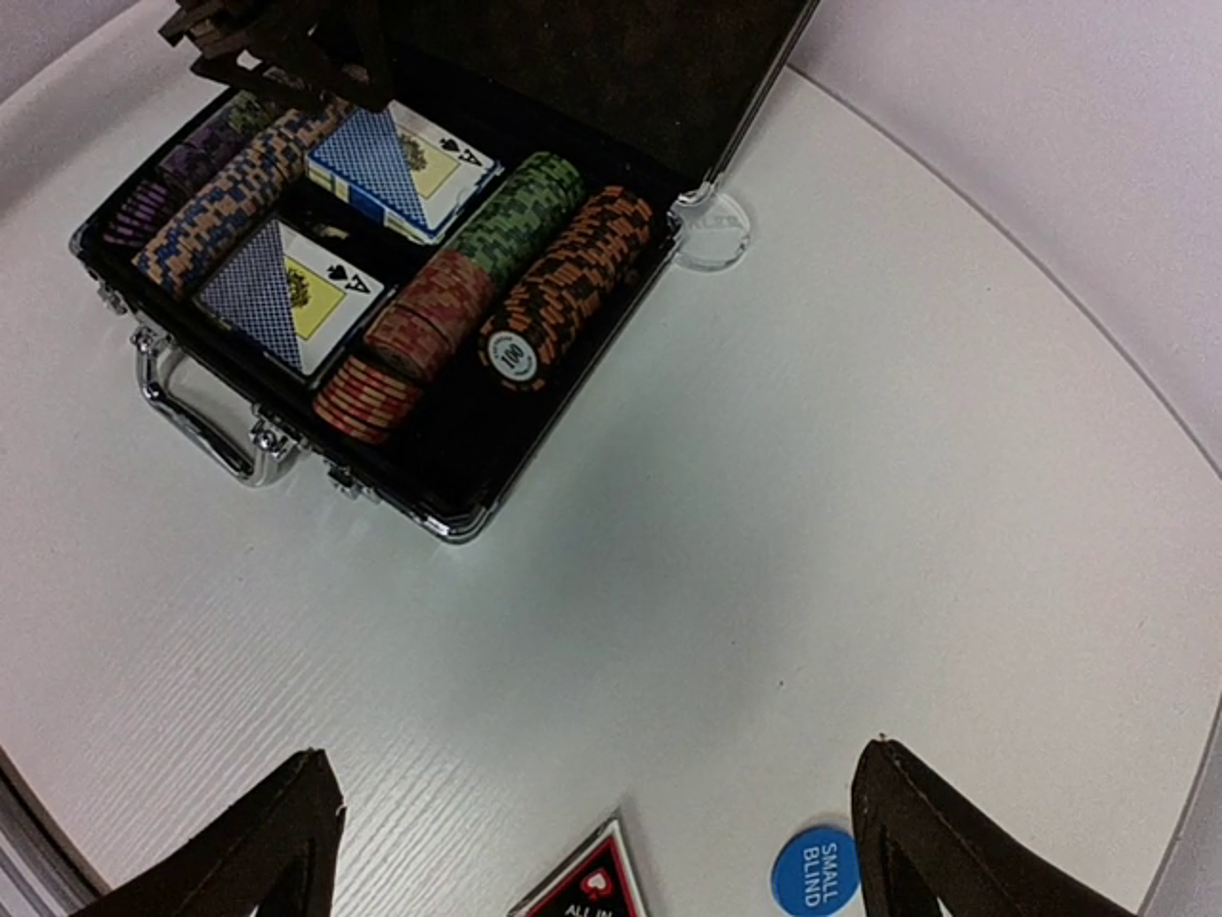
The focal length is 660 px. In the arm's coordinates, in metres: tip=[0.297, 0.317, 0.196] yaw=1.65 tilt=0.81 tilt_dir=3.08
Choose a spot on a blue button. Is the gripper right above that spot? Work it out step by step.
Blue button: at (816, 877)
Where the gripper would land: (529, 721)
Gap right in the picture ≈ 0.139 m
Gap up in the picture ≈ -0.089 m
Picture right, in the arm's axes = (cos(yaw), sin(yaw)) = (cos(1.65), sin(1.65)) = (-0.079, 0.997)
Picture up, in the arm's axes = (-sin(yaw), cos(yaw)) = (-0.997, -0.079)
Move = gap right × picture right + gap up × picture up = 0.139 × (-0.079, 0.997) + (-0.089) × (-0.997, -0.079) = (0.078, 0.146) m
Target = tip + move = (0.297, 0.317) + (0.078, 0.146) = (0.375, 0.463) m
Length of the move = √(0.078² + 0.146²) = 0.166 m
Lined up (within 0.02 m)? 0.166 ≥ 0.02, so no
